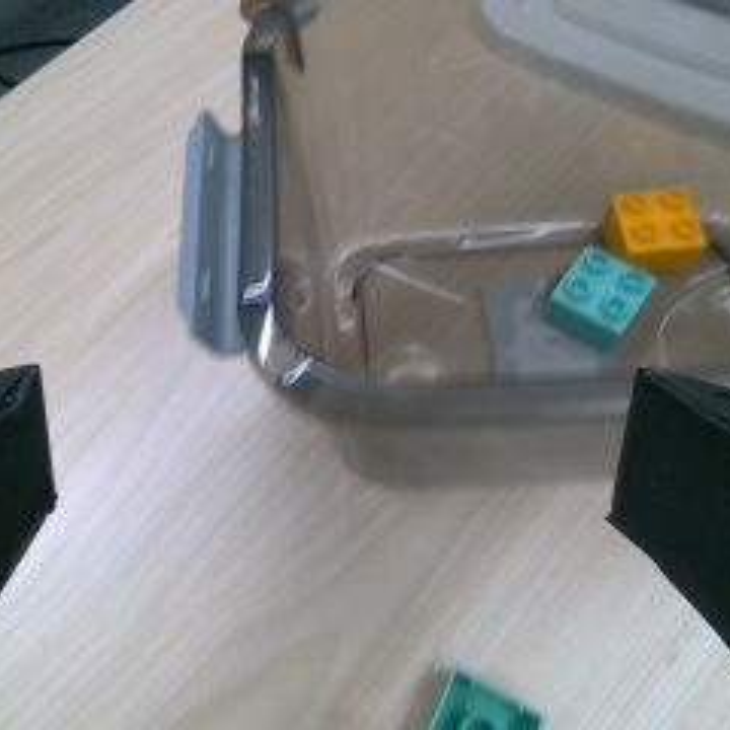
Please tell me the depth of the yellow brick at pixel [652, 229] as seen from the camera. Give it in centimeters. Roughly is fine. 29
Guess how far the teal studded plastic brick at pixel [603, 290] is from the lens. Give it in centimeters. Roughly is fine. 28
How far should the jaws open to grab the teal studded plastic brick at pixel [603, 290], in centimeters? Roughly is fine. 3
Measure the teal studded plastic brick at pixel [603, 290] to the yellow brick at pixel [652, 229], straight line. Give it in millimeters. 39
